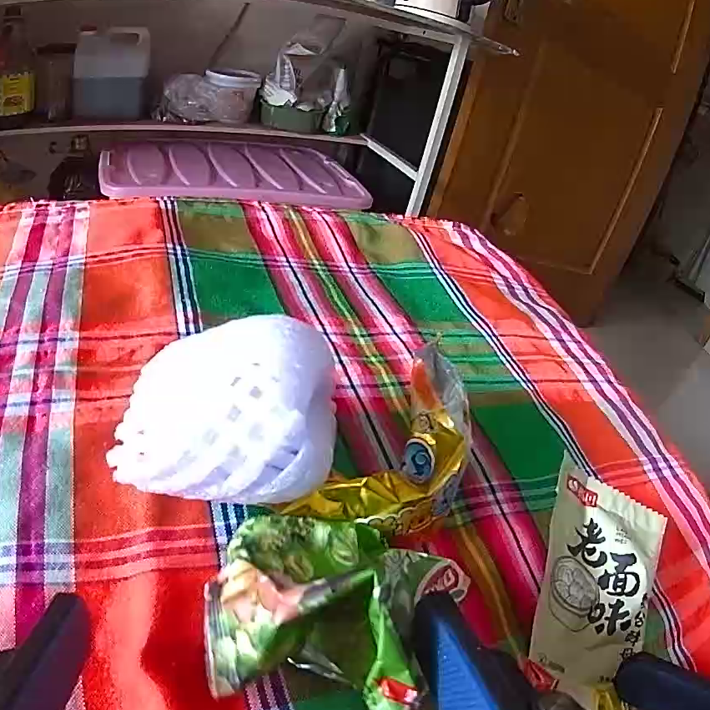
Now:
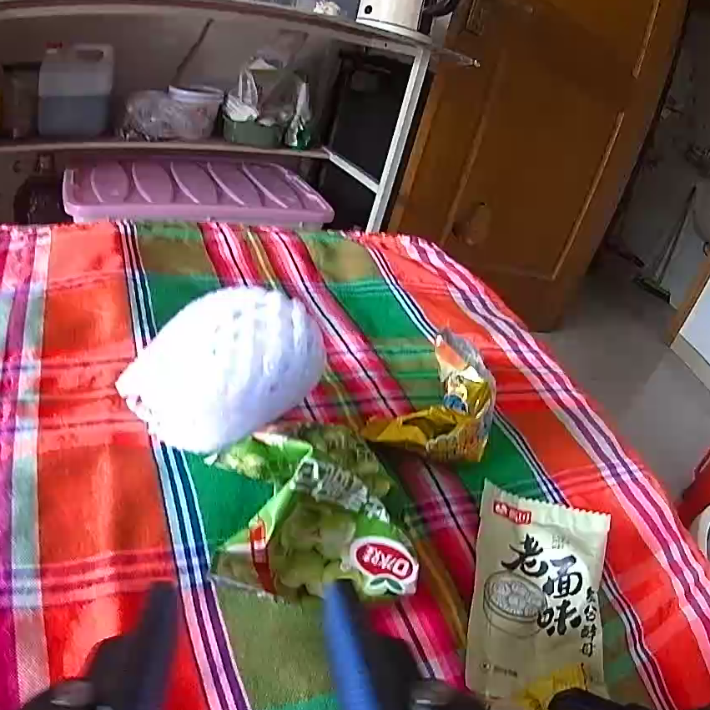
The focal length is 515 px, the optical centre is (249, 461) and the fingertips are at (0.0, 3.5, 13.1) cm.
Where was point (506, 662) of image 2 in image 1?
[558, 656]
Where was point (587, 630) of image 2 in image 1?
[633, 634]
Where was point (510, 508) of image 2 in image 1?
[580, 486]
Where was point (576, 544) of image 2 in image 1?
[634, 540]
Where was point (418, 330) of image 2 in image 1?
[462, 315]
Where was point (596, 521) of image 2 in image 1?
[653, 516]
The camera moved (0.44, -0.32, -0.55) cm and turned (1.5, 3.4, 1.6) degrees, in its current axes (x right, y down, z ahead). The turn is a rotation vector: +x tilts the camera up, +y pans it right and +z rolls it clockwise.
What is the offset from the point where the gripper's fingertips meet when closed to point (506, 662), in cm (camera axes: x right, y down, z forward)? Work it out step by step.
Match in image 1: (558, 656)
Lens distortion: too large to triangulate
Depth by eye ≈ 14.2 cm
Right of the camera ≈ 8.3 cm
Down from the camera ≈ 6.5 cm
From the fingertips = (right, down, depth) - fingertips = (8.3, 6.5, 14.2) - (0.0, 3.5, 13.1) = (8.3, 3.0, 1.1) cm
Is that point where the fingertips would close? no
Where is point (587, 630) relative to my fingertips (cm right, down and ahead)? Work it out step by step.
Match in image 1: (633, 634)
Lens distortion: too large to triangulate
Depth by eye ≈ 14.1 cm
Right of the camera ≈ 11.6 cm
Down from the camera ≈ 5.7 cm
From the fingertips = (right, down, depth) - fingertips = (11.6, 5.7, 14.1) - (0.0, 3.5, 13.1) = (11.6, 2.2, 1.0) cm
Is that point where the fingertips would close? no
